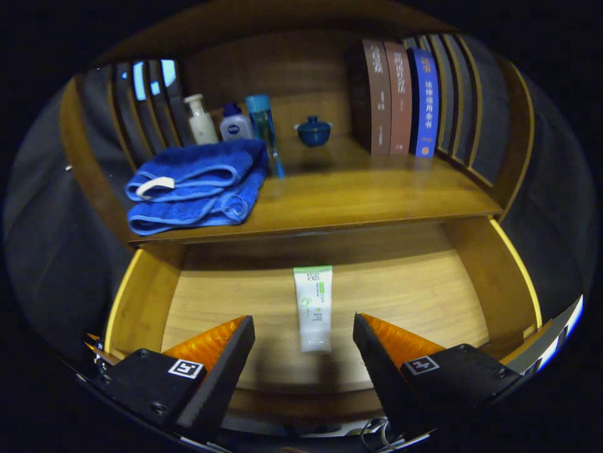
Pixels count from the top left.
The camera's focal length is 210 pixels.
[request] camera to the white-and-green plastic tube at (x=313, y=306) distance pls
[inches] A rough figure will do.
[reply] 10 inches, roughly.
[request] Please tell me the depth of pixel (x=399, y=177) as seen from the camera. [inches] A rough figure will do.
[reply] Its depth is about 10 inches.
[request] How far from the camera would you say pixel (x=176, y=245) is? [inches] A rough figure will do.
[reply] Maybe 12 inches.
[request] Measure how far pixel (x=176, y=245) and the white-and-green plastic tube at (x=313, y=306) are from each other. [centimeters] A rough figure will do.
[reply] roughly 26 centimeters
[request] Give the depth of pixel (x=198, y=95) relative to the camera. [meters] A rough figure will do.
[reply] Around 0.26 meters.
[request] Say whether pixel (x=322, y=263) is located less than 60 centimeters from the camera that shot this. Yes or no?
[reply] yes
